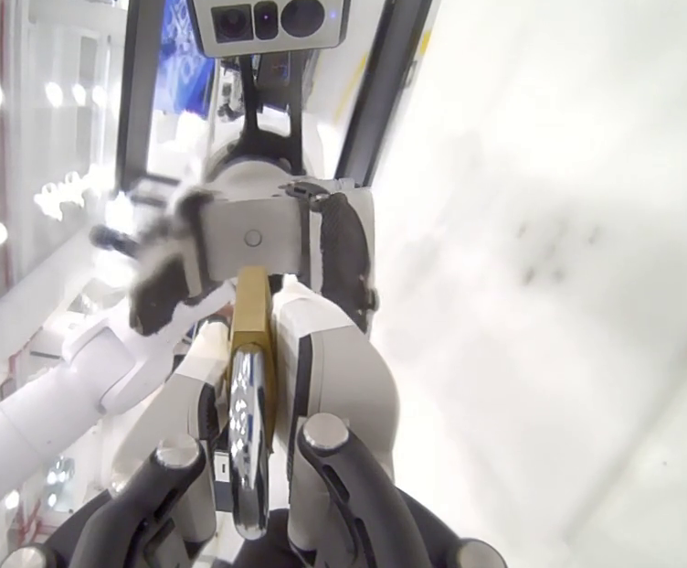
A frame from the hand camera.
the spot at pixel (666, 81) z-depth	0.235 metres.
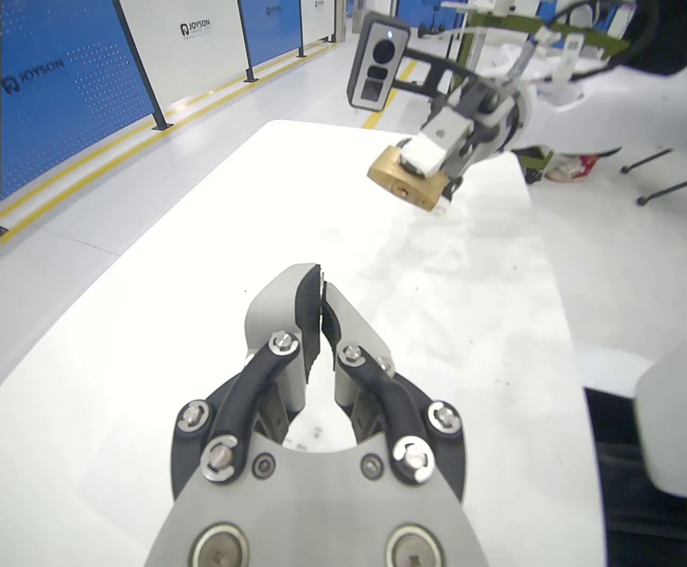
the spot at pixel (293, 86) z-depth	2.804 metres.
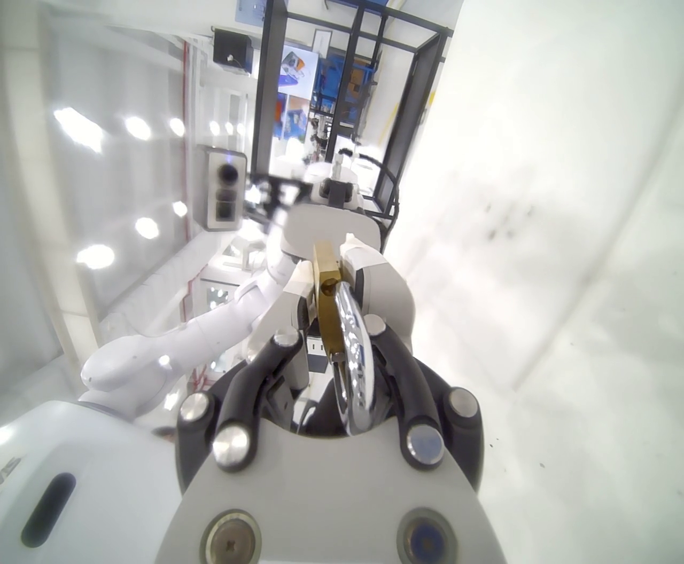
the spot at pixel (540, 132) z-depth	0.223 metres.
